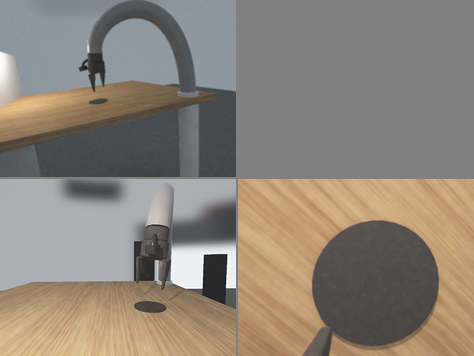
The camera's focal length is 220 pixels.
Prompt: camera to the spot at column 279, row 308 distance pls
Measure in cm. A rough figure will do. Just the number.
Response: 17

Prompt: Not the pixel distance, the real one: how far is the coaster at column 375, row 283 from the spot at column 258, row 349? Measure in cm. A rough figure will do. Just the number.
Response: 10

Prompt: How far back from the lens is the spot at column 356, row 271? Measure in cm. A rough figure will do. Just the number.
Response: 16

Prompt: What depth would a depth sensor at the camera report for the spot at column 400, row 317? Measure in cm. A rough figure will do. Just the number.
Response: 17

